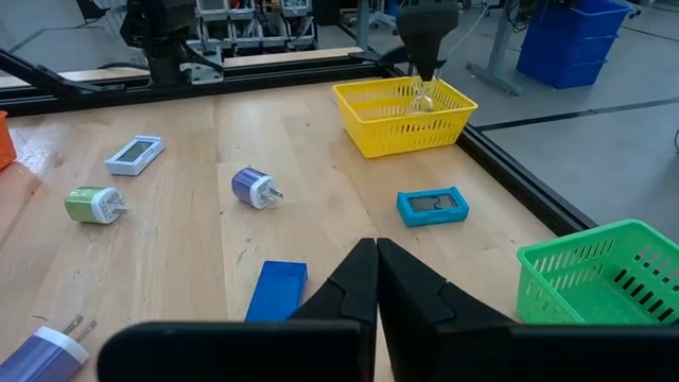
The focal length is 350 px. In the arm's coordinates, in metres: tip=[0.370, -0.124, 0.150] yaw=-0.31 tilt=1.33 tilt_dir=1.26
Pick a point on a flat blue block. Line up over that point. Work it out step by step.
Flat blue block: at (277, 289)
Spot straight below the gripper: below the image
Offset right in the image: about -0.059 m
Offset up in the image: about 0.089 m
Image right, in the arm's axes = (cos(yaw), sin(yaw)) = (cos(-0.31), sin(-0.31)) = (0.952, -0.305)
Image up, in the arm's axes = (-sin(yaw), cos(yaw)) = (0.305, 0.952)
Move = offset right * image right + offset up * image up = -0.059 * (0.952, -0.305) + 0.089 * (0.305, 0.952) = (-0.029, 0.103) m
Goal = tip + move = (0.370, -0.124) + (-0.029, 0.103) = (0.341, -0.021) m
Distance to move = sqrt((-0.029)^2 + 0.103^2) = 0.107 m
Lined up before moving (within 0.02 m)? 0.107 >= 0.02, so no
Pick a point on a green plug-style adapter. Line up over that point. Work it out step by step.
Green plug-style adapter: at (93, 205)
Spot straight below the gripper: below the image
Offset right in the image: about -0.237 m
Offset up in the image: about 0.170 m
Image right, in the arm's axes = (cos(yaw), sin(yaw)) = (cos(-0.31), sin(-0.31)) = (0.952, -0.305)
Image up, in the arm's axes = (-sin(yaw), cos(yaw)) = (0.305, 0.952)
Move = offset right * image right + offset up * image up = -0.237 * (0.952, -0.305) + 0.170 * (0.305, 0.952) = (-0.174, 0.234) m
Goal = tip + move = (0.370, -0.124) + (-0.174, 0.234) = (0.196, 0.110) m
Distance to move = sqrt((-0.174)^2 + 0.234^2) = 0.292 m
Lined up before moving (within 0.02 m)? 0.292 >= 0.02, so no
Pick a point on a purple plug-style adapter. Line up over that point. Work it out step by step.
Purple plug-style adapter: at (253, 188)
Spot straight below the gripper: below the image
Offset right in the image: about -0.096 m
Offset up in the image: about 0.194 m
Image right, in the arm's axes = (cos(yaw), sin(yaw)) = (cos(-0.31), sin(-0.31)) = (0.952, -0.305)
Image up, in the arm's axes = (-sin(yaw), cos(yaw)) = (0.305, 0.952)
Move = offset right * image right + offset up * image up = -0.096 * (0.952, -0.305) + 0.194 * (0.305, 0.952) = (-0.032, 0.214) m
Goal = tip + move = (0.370, -0.124) + (-0.032, 0.214) = (0.338, 0.090) m
Distance to move = sqrt((-0.032)^2 + 0.214^2) = 0.216 m
Lined up before moving (within 0.02 m)? 0.216 >= 0.02, so no
